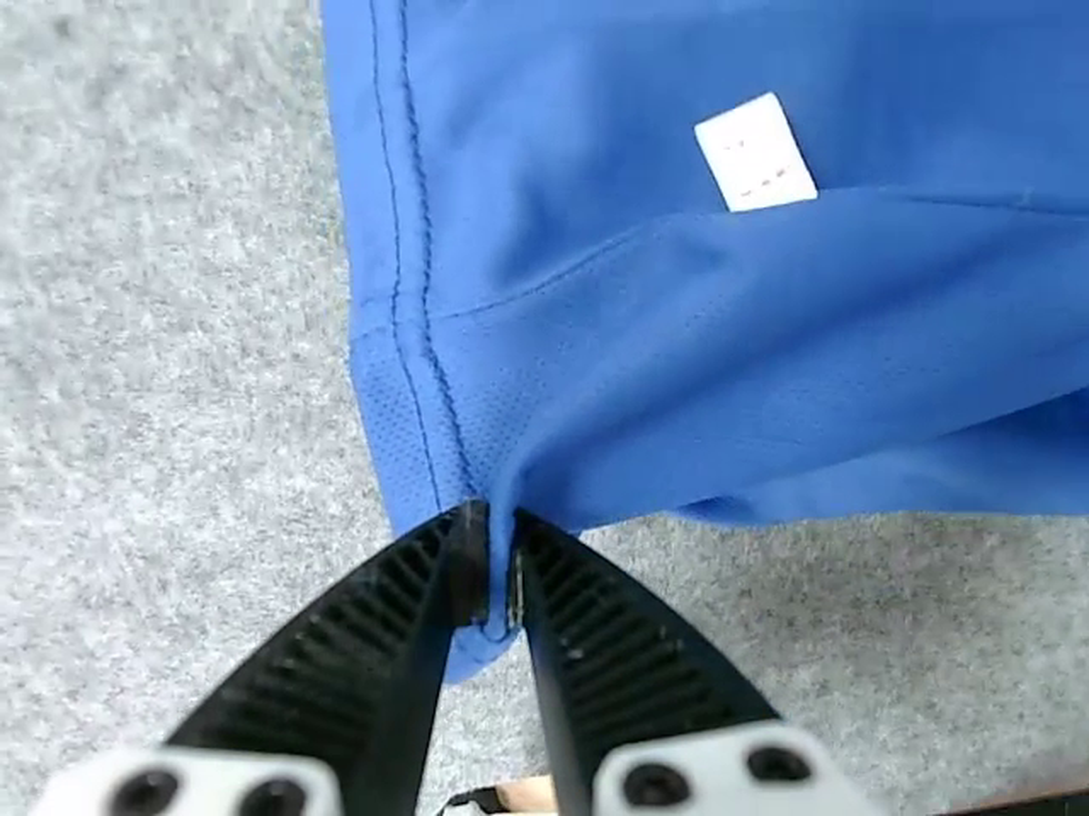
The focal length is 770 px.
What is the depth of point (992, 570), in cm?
20.9
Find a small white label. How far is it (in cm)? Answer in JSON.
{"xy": [756, 155], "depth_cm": 15.9}
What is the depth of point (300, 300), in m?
0.19
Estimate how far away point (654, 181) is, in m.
0.16
